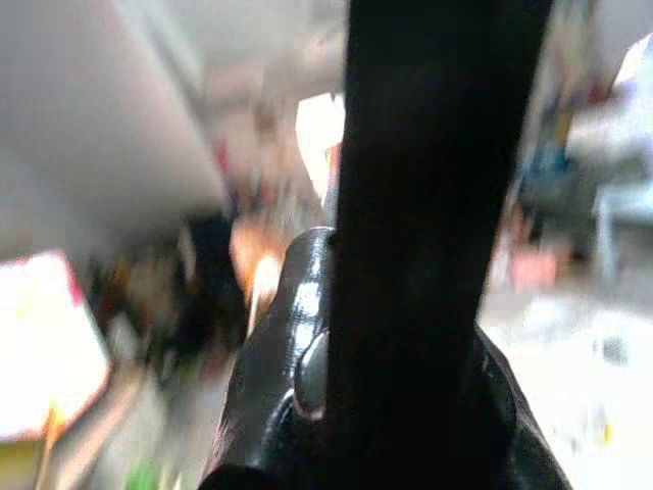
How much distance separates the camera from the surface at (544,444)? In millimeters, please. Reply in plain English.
The camera is 62mm from the surface at (544,444).
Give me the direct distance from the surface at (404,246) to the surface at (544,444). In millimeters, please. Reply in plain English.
It comes to 37mm.
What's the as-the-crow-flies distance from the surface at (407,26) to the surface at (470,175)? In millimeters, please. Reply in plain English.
Looks like 20mm.
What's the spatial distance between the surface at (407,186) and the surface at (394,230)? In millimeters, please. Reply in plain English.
It's about 6mm.
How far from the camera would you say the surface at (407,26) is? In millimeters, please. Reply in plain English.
It's about 50mm away.
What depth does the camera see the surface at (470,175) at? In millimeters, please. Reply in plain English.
It's 53mm away.
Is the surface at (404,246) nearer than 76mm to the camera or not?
Yes
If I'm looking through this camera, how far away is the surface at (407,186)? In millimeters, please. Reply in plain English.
Estimated at 54mm.
